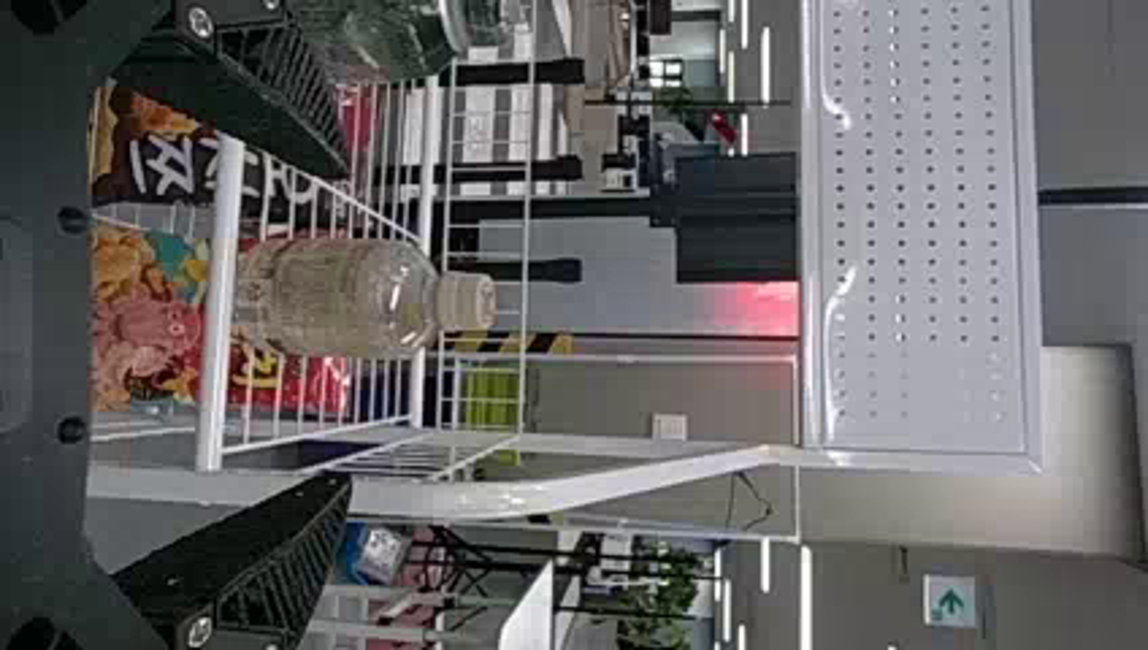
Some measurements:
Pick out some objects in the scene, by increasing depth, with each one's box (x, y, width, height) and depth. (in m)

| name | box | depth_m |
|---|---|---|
| clear plastic bottle | [236, 238, 259, 120] | 0.290 |
| white perforated metal panel | [801, 0, 239, 458] | 0.491 |
| green exit sign | [923, 574, 54, 54] | 2.707 |

